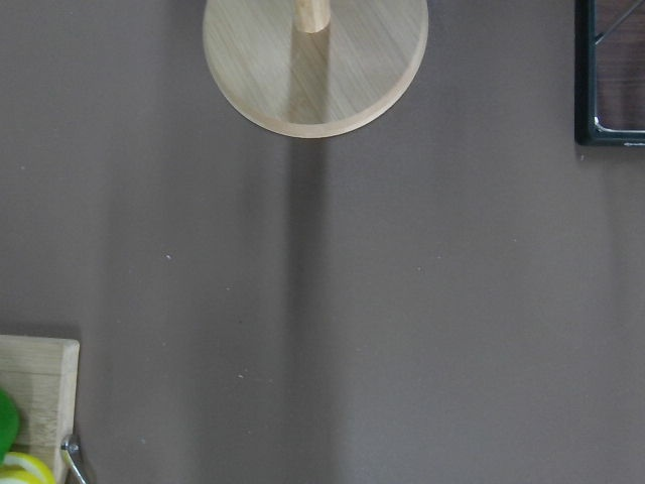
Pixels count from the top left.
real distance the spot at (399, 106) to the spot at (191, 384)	22.8 cm
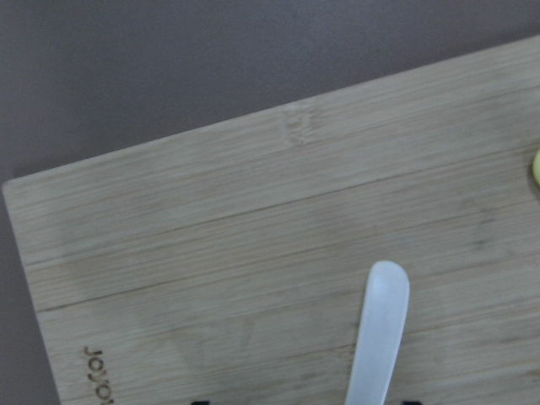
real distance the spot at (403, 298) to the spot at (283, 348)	5.8 cm
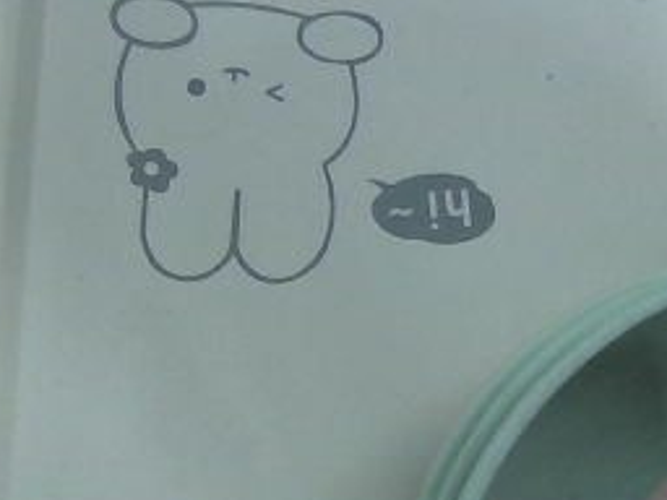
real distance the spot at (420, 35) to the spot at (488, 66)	1.7 cm
